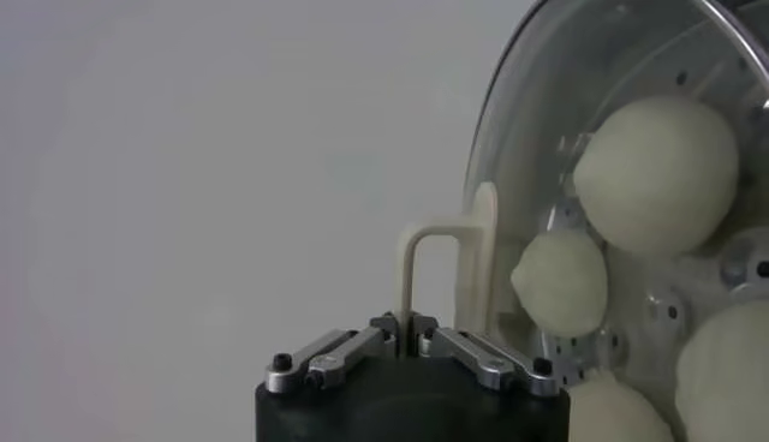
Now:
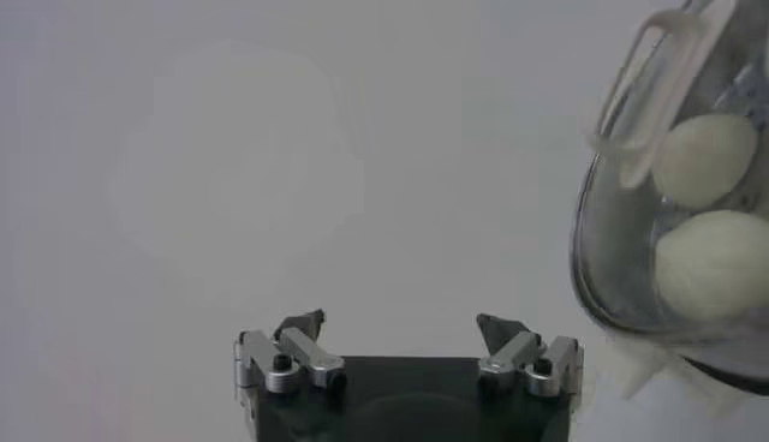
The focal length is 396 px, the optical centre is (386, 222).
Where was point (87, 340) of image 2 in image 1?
out of view
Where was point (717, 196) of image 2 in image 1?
[593, 329]
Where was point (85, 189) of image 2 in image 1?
out of view
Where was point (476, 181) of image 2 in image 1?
[365, 288]
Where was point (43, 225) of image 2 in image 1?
out of view
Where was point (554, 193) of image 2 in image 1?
[448, 268]
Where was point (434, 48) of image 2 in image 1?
[260, 170]
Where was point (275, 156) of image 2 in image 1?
[135, 349]
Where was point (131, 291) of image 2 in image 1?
out of view
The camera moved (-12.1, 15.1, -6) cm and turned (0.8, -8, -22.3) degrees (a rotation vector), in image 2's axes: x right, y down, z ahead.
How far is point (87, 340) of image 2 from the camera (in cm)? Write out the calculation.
Same point in image 1: out of view, so can't triangulate
Depth ~ 68.6 cm
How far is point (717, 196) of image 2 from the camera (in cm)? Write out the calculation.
Same point in image 1: (593, 329)
Lens distortion: small
Corrected for the turn = (593, 329) rotated by (-0.8, 8, 22.3) degrees = (605, 432)
Shift in y = 432 - 196 = 236 px
Pixels from centre = 432 - 222 = 210 px
Depth = (focal length * move down - pixels from centre * move ahead) / shift = (396 * 15.1 - 210 * (-6)) / 236 = (5979.6 - (-1260)) / 236 = 7239.6 / 236 = 30.7 cm
